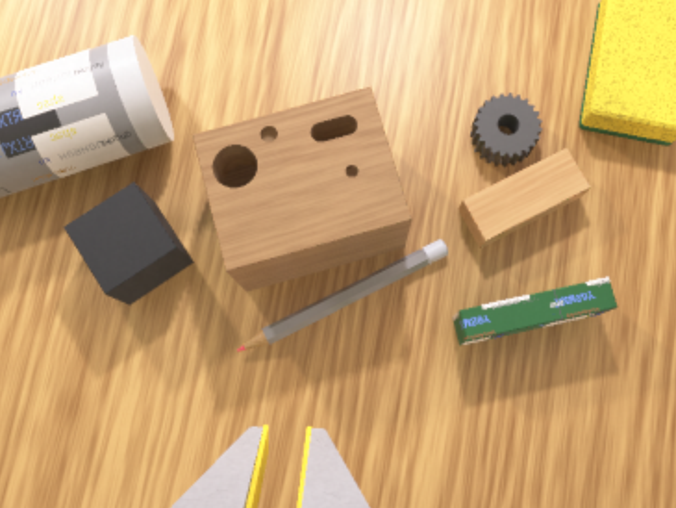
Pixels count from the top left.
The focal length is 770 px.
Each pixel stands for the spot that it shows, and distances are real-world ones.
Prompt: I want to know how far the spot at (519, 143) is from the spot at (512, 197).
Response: 1.3 in

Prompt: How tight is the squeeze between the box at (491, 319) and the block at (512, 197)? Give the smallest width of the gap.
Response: 1.4 in

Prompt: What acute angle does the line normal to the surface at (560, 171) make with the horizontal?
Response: 90 degrees

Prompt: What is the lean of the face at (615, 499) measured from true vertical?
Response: 90 degrees

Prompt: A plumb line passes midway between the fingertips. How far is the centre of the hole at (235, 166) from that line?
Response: 5.5 in

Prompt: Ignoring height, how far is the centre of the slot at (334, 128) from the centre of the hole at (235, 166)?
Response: 2.2 in

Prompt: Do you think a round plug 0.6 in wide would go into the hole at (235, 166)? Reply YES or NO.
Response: YES

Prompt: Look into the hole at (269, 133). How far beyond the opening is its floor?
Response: 0.2 in

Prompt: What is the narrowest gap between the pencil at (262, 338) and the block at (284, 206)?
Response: 0.2 in

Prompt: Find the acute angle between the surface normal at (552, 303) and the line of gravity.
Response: 0 degrees

